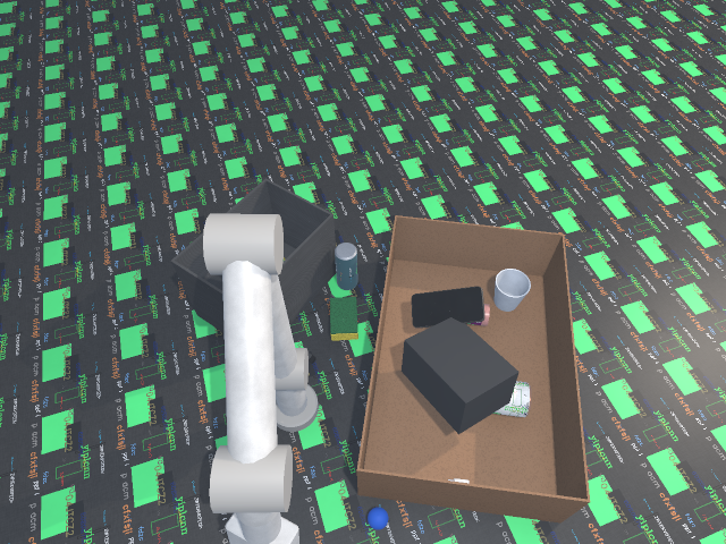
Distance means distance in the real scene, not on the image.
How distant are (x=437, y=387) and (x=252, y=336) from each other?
0.486 m

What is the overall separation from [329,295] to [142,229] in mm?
559

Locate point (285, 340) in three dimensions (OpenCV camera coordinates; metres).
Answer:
(-0.126, 0.112, 0.877)

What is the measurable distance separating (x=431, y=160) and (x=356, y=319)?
0.632 metres

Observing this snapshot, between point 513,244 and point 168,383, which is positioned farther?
point 513,244

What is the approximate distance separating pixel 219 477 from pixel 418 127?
4.431 ft

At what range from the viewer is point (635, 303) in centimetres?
132.4

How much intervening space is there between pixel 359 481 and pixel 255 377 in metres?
0.429

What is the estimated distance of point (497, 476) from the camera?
107.7cm

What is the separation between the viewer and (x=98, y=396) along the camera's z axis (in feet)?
3.912

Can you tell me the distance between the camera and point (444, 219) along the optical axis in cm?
149.3

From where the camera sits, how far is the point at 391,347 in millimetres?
1253

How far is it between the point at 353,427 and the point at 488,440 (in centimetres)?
28.8

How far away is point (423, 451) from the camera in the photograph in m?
1.108

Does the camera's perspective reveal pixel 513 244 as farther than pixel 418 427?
Yes

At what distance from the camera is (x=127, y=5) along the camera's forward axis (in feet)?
7.116

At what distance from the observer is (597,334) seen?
127.1 cm

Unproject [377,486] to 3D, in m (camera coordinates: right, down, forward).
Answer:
(0.027, 0.400, 0.992)

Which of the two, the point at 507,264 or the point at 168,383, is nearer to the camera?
the point at 168,383

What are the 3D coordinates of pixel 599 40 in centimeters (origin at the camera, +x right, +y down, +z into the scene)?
(91.9, -90.1, 203.5)

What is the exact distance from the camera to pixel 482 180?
158.2cm
